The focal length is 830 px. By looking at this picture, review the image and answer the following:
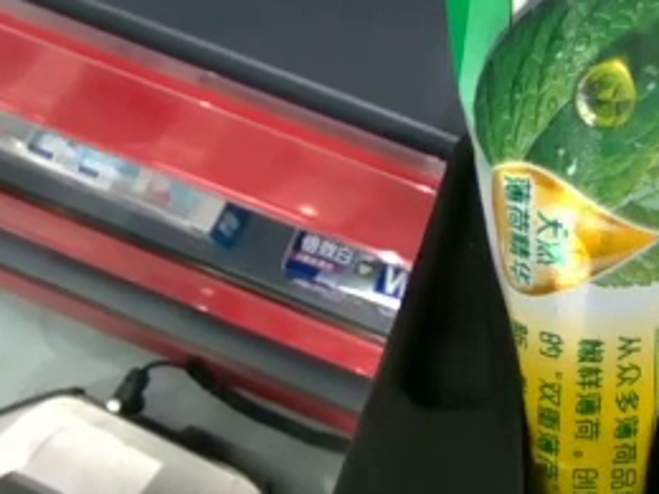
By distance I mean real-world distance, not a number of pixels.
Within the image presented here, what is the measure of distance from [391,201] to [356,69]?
0.04 meters

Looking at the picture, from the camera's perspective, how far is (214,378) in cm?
109.2

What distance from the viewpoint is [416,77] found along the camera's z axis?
24.5 centimetres

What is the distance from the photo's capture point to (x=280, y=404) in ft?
3.55

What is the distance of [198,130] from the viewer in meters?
0.26

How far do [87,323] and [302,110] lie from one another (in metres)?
0.96

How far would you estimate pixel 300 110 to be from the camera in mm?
240

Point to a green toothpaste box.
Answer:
(609, 29)

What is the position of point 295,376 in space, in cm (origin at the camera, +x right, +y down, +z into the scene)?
(-3.5, 15.1, 102.1)

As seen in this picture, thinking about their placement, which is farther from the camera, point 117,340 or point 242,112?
point 117,340

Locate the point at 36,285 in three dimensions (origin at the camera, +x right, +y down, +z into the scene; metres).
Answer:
(-0.353, 0.044, 1.130)

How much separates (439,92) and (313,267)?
395mm

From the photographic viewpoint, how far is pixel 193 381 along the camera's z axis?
1092mm

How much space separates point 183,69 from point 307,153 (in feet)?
0.14

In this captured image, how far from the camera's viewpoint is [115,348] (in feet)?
3.74

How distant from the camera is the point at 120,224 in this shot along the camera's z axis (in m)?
0.69

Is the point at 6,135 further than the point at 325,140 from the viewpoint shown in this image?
Yes
